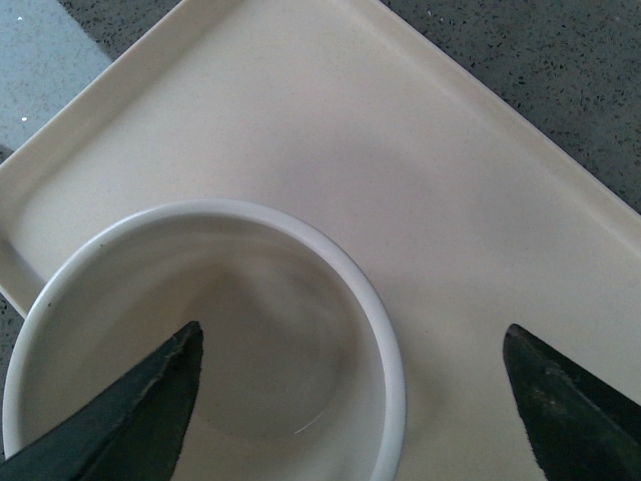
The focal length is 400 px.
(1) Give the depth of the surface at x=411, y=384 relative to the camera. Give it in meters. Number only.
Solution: 0.175
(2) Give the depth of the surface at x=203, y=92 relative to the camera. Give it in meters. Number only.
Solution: 0.199
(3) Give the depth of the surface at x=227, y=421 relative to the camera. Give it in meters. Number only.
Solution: 0.171
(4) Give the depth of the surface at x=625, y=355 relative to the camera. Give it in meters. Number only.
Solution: 0.177
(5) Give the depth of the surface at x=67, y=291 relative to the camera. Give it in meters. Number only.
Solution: 0.100
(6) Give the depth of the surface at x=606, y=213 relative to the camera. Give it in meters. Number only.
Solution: 0.184
